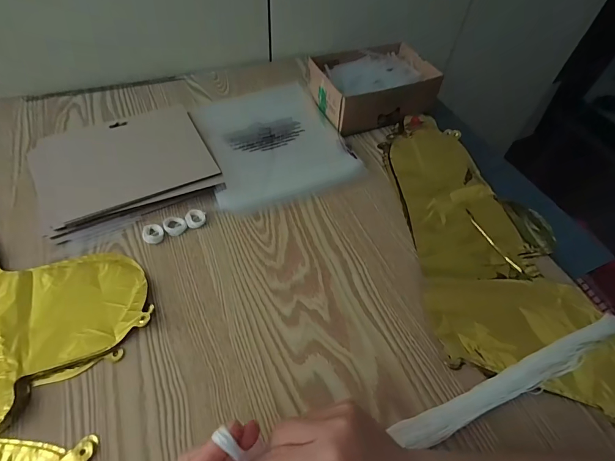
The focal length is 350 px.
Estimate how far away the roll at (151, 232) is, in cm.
42.3
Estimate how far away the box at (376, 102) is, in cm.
57.2
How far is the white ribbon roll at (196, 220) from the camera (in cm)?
44.2
